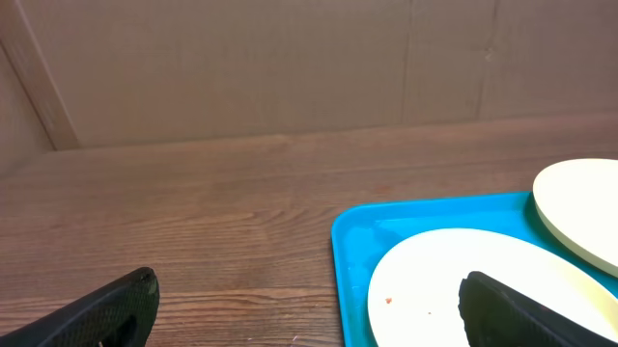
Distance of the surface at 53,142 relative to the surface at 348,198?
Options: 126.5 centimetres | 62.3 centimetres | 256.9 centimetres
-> 62.3 centimetres
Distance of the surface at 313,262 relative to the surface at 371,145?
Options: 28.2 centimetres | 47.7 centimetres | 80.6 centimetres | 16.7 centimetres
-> 28.2 centimetres
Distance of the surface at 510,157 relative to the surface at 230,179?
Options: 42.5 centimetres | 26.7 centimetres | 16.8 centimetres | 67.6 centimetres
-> 42.5 centimetres
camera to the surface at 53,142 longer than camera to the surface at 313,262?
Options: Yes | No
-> Yes
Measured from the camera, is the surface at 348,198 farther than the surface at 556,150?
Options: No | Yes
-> No
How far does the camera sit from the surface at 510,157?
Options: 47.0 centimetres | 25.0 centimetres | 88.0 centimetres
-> 47.0 centimetres
